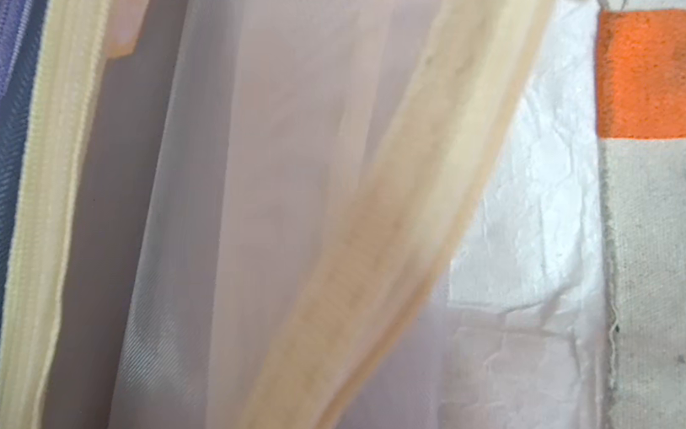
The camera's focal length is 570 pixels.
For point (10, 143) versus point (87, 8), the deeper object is point (10, 143).
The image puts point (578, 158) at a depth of 21.5 centimeters.
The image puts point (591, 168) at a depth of 21.5 centimeters.
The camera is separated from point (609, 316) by 21.5 centimeters.
